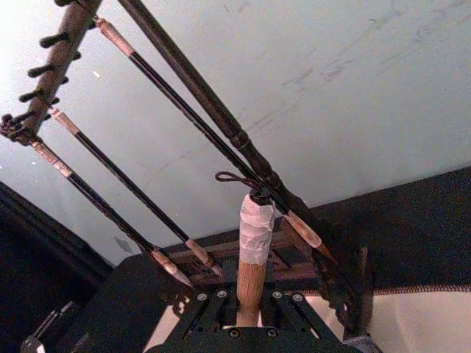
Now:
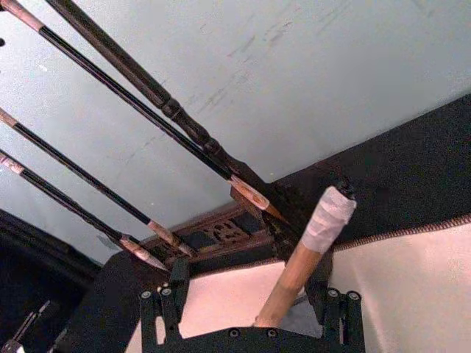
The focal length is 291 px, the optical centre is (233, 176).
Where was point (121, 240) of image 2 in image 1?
[153, 252]
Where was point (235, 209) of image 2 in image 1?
[280, 241]
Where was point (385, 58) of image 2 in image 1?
[444, 105]
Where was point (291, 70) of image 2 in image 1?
[344, 105]
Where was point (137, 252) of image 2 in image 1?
[166, 266]
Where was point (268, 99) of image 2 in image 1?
[315, 130]
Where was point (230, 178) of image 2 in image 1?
[287, 213]
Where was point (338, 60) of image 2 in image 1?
[395, 101]
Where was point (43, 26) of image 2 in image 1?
[133, 51]
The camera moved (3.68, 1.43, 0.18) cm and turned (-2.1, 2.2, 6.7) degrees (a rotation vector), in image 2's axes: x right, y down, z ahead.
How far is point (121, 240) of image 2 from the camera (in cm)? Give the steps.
Same point in image 1: (153, 252)
Lens distortion: small
Corrected for the turn = (153, 252) rotated by (2.1, -2.2, -6.7) degrees = (151, 251)
Shift in x = 151 - 121 = 30 px
Pixels from centre = 151 - 233 = -82 px
Depth = (focal length × move right - pixels from centre × move ahead) / shift = (291 × 3.68 - (-82) × 0.18) / 30 = (1070.88 - (-14.76)) / 30 = 1085.64 / 30 = 36.2 cm
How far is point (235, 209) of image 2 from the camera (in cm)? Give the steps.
Same point in image 1: (280, 241)
Lens distortion: small
Corrected for the turn = (280, 241) rotated by (2.1, -2.2, -6.7) degrees = (275, 224)
Shift in x = 275 - 235 = 40 px
Pixels from centre = 275 - 233 = 42 px
Depth = (focal length × move right - pixels from centre × move ahead) / shift = (291 × 3.68 - 42 × 0.18) / 40 = (1070.88 - 7.56) / 40 = 1063.32 / 40 = 26.6 cm
